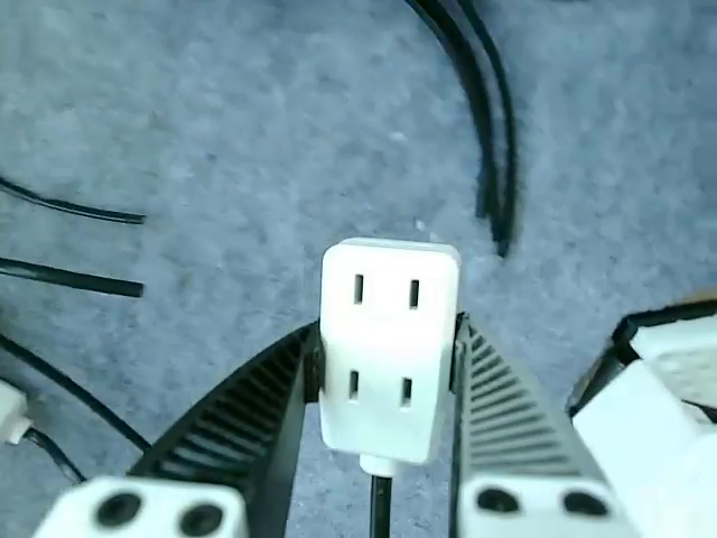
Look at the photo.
[INFO] measured distance point (x=587, y=156) to the white outlet block at (x=389, y=279) (millimetres): 119
[INFO] camera-to-white outlet block at (x=389, y=279) distance (millimetres): 117
[INFO] sensor-to-point (x=406, y=348) distance (millimetres): 120
[INFO] point (x=203, y=248) observed depth (millimetres): 214
[INFO] point (x=314, y=244) distance from lens (millimetres): 212
[INFO] point (x=587, y=156) z distance from camera (millimetres): 193
[INFO] point (x=288, y=93) / point (x=314, y=244) distance (millimetres): 60
[INFO] point (x=406, y=348) → point (x=203, y=248) length (millimetres): 125
